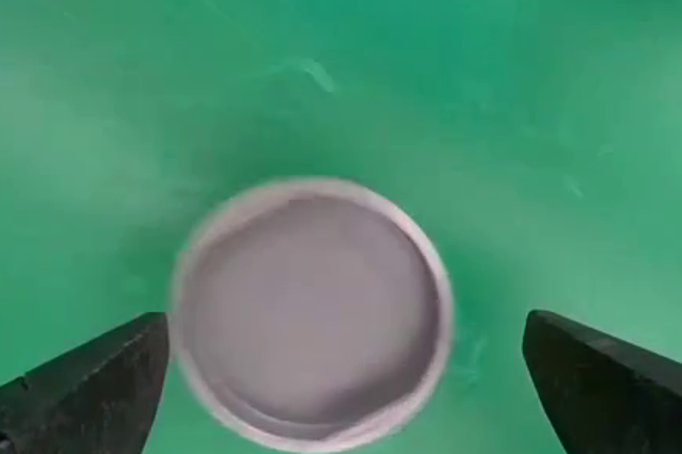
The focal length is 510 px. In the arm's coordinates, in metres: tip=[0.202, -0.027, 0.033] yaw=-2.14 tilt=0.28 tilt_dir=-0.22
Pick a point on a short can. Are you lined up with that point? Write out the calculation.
Short can: at (312, 312)
Where the gripper would land: (360, 314)
Error right in the picture ≈ -0.013 m
Error up in the picture ≈ 0.001 m
Picture right, in the arm's axes = (cos(yaw), sin(yaw)) = (cos(-2.14), sin(-2.14)) = (-0.539, -0.842)
Picture up, in the arm's axes = (-sin(yaw), cos(yaw)) = (0.842, -0.539)
Move = error right × picture right + error up × picture up = -0.013 × (-0.539, -0.842) + 0.001 × (0.842, -0.539) = (0.008, 0.010) m
Goal = tip + move = (0.202, -0.027) + (0.008, 0.010) = (0.210, -0.017) m
Length of the move = √(0.008² + 0.010²) = 0.013 m
Lined up (within 0.02 m)? 0.013 < 0.02, so yes
